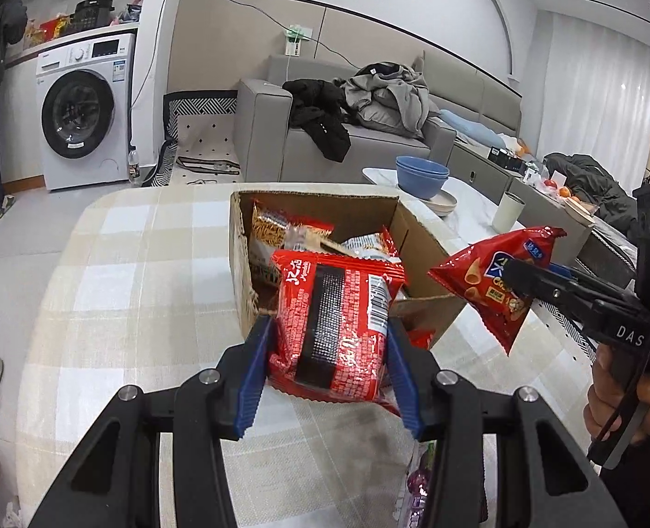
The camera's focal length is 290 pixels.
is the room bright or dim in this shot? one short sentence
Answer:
The room is brightly lit.
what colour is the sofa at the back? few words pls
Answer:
light grey
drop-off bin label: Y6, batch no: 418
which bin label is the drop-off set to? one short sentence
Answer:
The drop-off bin label is Y6.
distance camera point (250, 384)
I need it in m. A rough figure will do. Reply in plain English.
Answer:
Point (250, 384) sits about 0.08 m away.
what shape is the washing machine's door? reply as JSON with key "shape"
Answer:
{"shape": "round"}
